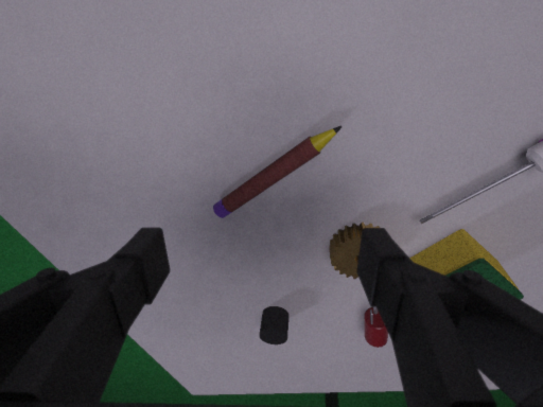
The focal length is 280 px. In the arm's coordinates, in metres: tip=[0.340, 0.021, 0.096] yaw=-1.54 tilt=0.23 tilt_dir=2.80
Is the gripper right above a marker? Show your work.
Marker: at (275, 172)
Going straight down, the gripper lands at: (283, 137)
Offset right in the picture ~ -0.006 m
Offset up in the picture ~ -0.023 m
Picture right, in the arm's axes = (cos(yaw), sin(yaw)) = (cos(-1.54), sin(-1.54)) = (0.031, -1.000)
Picture up, in the arm's axes = (-sin(yaw), cos(yaw)) = (1.000, 0.031)
Move = offset right * picture right + offset up * picture up = -0.006 * (0.031, -1.000) + (-0.023) * (1.000, 0.031) = (-0.023, 0.005) m
Goal = tip + move = (0.340, 0.021) + (-0.023, 0.005) = (0.317, 0.026) m
Length of the move = sqrt((-0.023)**2 + 0.005**2) = 0.024 m
Lined up (within 0.02 m)? 0.024 >= 0.02, so no
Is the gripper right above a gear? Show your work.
Gear: at (347, 249)
Going straight down, the gripper lands at: (283, 137)
Offset right in the picture ~ 0.057 m
Offset up in the picture ~ -0.095 m
Picture right, in the arm's axes = (cos(yaw), sin(yaw)) = (cos(-1.54), sin(-1.54)) = (0.031, -1.000)
Picture up, in the arm's axes = (-sin(yaw), cos(yaw)) = (1.000, 0.031)
Move = offset right * picture right + offset up * picture up = 0.057 * (0.031, -1.000) + (-0.095) * (1.000, 0.031) = (-0.093, -0.060) m
Goal = tip + move = (0.340, 0.021) + (-0.093, -0.060) = (0.247, -0.039) m
Length of the move = sqrt((-0.093)**2 + (-0.060)**2) = 0.111 m
Lined up (within 0.02 m)? 0.111 >= 0.02, so no
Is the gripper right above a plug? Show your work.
Plug: at (374, 329)
Going straight down, the gripper lands at: (283, 137)
Offset right in the picture ~ 0.099 m
Offset up in the picture ~ -0.197 m
Picture right, in the arm's axes = (cos(yaw), sin(yaw)) = (cos(-1.54), sin(-1.54)) = (0.031, -1.000)
Picture up, in the arm's axes = (-sin(yaw), cos(yaw)) = (1.000, 0.031)
Move = offset right * picture right + offset up * picture up = 0.099 * (0.031, -1.000) + (-0.197) * (1.000, 0.031) = (-0.194, -0.105) m
Goal = tip + move = (0.340, 0.021) + (-0.194, -0.105) = (0.146, -0.084) m
Length of the move = sqrt((-0.194)**2 + (-0.105)**2) = 0.221 m
Lined up (within 0.02 m)? 0.221 >= 0.02, so no
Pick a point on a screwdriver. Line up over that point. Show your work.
Screwdriver: at (530, 155)
Going straight down, the gripper lands at: (283, 137)
Offset right in the picture ~ 0.165 m
Offset up in the picture ~ -0.004 m
Picture right, in the arm's axes = (cos(yaw), sin(yaw)) = (cos(-1.54), sin(-1.54)) = (0.031, -1.000)
Picture up, in the arm's axes = (-sin(yaw), cos(yaw)) = (1.000, 0.031)
Move = offset right * picture right + offset up * picture up = 0.165 * (0.031, -1.000) + (-0.004) * (1.000, 0.031) = (0.001, -0.165) m
Goal = tip + move = (0.340, 0.021) + (0.001, -0.165) = (0.341, -0.144) m
Length of the move = sqrt(0.001**2 + (-0.165)**2) = 0.165 m
Lined up before the move (within 0.02 m)? 0.165 >= 0.02, so no
